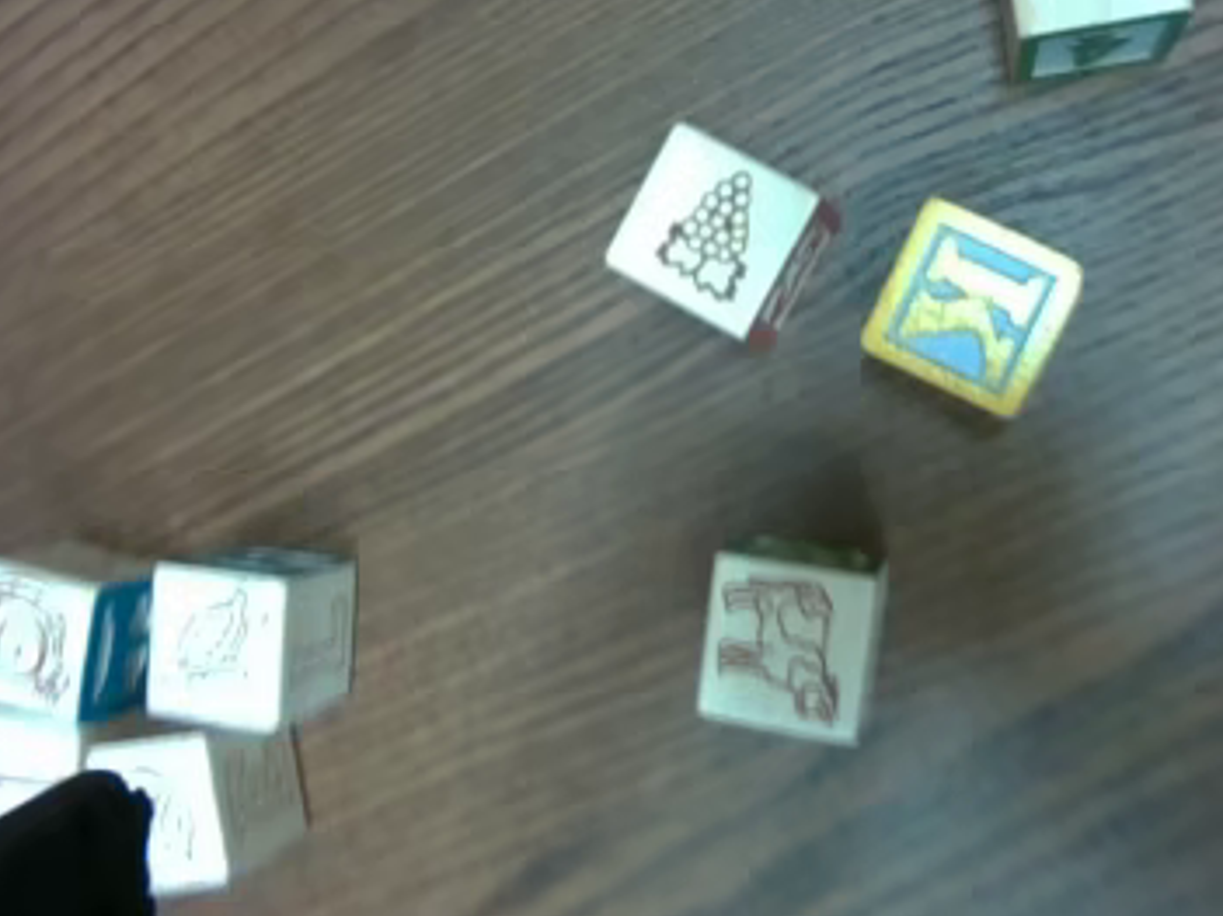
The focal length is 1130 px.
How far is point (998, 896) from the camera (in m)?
0.227
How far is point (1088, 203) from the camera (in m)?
0.223
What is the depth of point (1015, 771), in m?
0.226
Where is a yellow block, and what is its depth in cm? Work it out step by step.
Pixel: (977, 294)
Opposite edges: (892, 269), (1053, 346)
Span in pixels = sqrt((1053 - 892)^2 + (346 - 269)^2) = 178 px
Real span ≈ 3.1 cm
Distance from the camera = focal length * real span / span in pixels = 1130 * 3.1 / 178 = 19.7 cm
